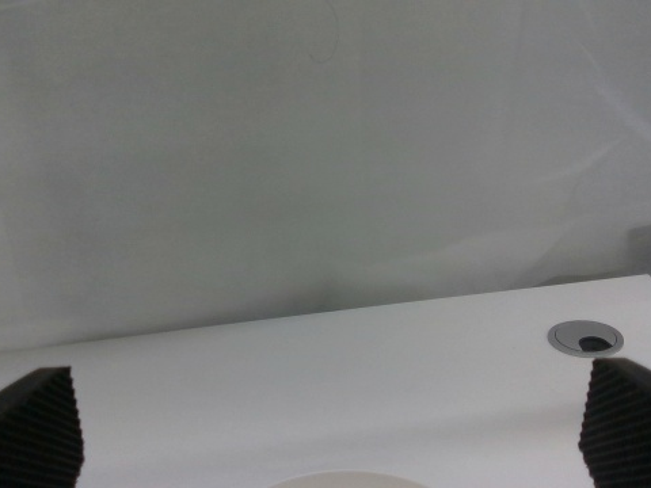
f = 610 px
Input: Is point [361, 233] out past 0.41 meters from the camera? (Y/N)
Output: Y
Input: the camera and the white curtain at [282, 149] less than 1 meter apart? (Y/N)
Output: Y
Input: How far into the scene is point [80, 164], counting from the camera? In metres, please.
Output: 0.540
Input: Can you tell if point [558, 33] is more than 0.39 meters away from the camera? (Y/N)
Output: Y
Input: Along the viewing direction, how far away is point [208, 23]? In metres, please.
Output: 0.514
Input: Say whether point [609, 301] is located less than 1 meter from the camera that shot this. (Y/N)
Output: Y
